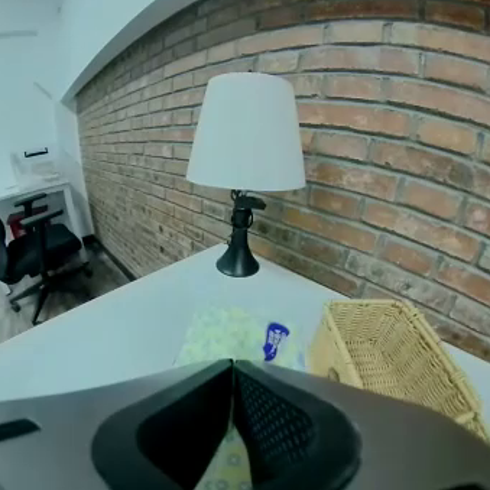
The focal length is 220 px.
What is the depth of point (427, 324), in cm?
21.8
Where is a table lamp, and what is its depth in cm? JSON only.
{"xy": [246, 142], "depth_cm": 28.4}
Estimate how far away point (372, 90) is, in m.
0.309
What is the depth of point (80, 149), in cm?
167.2
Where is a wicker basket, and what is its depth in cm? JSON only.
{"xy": [380, 347], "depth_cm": 29.2}
